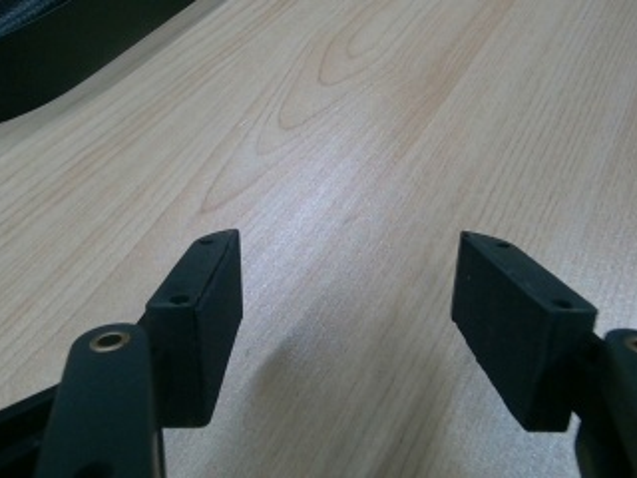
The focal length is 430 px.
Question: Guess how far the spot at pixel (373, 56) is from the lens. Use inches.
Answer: The distance from the camera to the spot at pixel (373, 56) is 7.3 inches.

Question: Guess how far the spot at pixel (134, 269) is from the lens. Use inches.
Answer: The distance from the camera to the spot at pixel (134, 269) is 5.3 inches.

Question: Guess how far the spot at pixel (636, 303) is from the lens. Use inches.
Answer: The distance from the camera to the spot at pixel (636, 303) is 4.9 inches.

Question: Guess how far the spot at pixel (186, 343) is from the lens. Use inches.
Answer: The distance from the camera to the spot at pixel (186, 343) is 2.8 inches.

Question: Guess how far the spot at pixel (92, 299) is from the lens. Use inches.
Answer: The distance from the camera to the spot at pixel (92, 299) is 5.1 inches.

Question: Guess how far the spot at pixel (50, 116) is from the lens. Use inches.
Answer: The distance from the camera to the spot at pixel (50, 116) is 6.9 inches.

